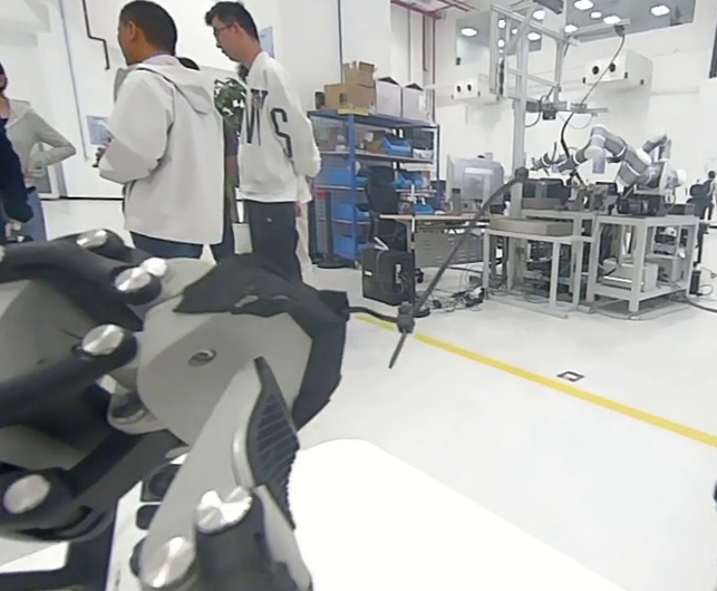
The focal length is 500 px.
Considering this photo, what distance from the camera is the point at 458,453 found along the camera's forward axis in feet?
6.52

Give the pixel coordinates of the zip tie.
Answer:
(407, 321)

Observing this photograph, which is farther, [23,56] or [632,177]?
[23,56]

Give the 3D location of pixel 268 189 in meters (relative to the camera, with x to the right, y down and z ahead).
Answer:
(-0.423, -0.561, 2.986)

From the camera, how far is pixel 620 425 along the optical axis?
2016 millimetres

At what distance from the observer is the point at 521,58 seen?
4046mm

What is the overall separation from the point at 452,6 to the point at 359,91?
126.11 inches

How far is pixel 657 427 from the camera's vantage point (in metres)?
1.96

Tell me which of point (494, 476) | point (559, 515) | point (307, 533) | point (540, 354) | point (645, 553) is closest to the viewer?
point (307, 533)

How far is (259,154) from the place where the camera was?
2956 millimetres

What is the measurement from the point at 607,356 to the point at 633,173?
165.8cm

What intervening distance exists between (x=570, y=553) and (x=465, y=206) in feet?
12.16

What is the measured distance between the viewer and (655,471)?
5.417 ft

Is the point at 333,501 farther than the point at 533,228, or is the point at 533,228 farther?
the point at 533,228

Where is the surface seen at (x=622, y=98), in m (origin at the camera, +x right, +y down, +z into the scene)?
(3.762, -2.864, 6.507)

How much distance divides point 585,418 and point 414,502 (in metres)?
1.87

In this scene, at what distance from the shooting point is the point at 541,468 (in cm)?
178.5

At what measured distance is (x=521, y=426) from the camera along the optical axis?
2.13m
